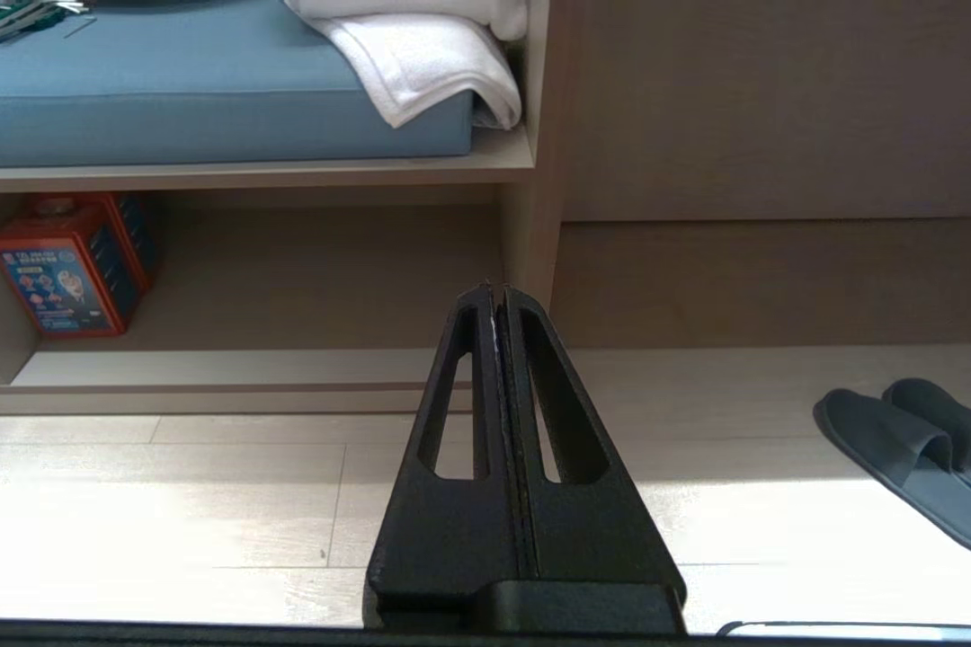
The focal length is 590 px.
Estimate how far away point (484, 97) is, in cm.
63.4
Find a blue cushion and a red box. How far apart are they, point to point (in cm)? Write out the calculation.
Blue cushion: pixel (196, 79), depth: about 62.6 cm
Red box: pixel (57, 252), depth: about 85.9 cm
Gap across the image: about 34.4 cm
Depth gap = 85.9 - 62.6 = 23.3 cm
Distance = sqrt(gap across the image^2 + depth gap^2) = sqrt(34.4^2 + 23.3^2) = 41.5 cm
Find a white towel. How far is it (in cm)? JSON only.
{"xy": [424, 57], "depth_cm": 61.7}
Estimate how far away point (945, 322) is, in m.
1.056
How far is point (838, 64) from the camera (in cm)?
106.8
